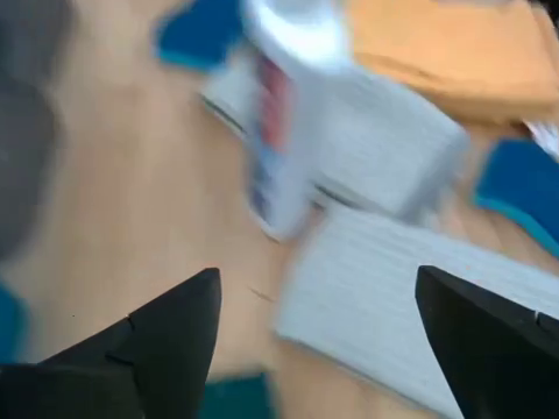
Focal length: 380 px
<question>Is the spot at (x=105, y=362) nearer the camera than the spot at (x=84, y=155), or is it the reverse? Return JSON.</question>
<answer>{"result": "spot at (x=105, y=362)"}</answer>
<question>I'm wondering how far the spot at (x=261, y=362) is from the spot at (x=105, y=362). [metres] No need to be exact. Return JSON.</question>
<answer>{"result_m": 0.18}</answer>
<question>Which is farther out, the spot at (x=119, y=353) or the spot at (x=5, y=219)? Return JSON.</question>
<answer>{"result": "spot at (x=5, y=219)"}</answer>
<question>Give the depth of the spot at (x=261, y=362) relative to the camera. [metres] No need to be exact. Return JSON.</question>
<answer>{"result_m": 0.22}</answer>
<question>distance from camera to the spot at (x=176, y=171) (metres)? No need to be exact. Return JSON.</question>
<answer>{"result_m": 0.28}</answer>
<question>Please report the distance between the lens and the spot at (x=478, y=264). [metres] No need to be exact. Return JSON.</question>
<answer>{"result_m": 0.24}</answer>
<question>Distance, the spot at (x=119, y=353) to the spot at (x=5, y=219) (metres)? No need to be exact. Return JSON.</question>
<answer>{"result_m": 0.24}</answer>
